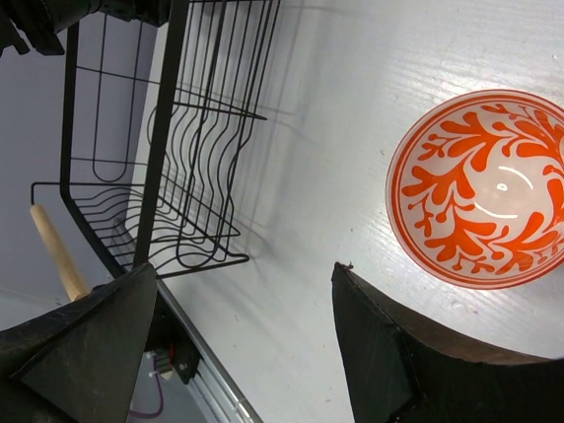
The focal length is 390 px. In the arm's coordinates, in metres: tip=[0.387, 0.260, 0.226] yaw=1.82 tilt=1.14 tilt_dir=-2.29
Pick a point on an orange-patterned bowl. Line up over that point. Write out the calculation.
Orange-patterned bowl: pixel (475, 182)
Going straight down, the gripper lands at: (454, 247)
Error right in the picture ~ 0.005 m
Error up in the picture ~ 0.044 m
Picture right, in the arm's axes = (cos(yaw), sin(yaw)) = (cos(1.82), sin(1.82)) = (-0.247, 0.969)
Picture up, in the arm's axes = (-sin(yaw), cos(yaw)) = (-0.969, -0.247)
Move = error right * picture right + error up * picture up = 0.005 * (-0.247, 0.969) + 0.044 * (-0.969, -0.247) = (-0.044, -0.006) m
Goal = tip + move = (0.387, 0.260) + (-0.044, -0.006) = (0.343, 0.254) m
Length of the move = sqrt((-0.044)**2 + (-0.006)**2) = 0.044 m
Lined up already (within 0.02 m)? 0.044 >= 0.02, so no
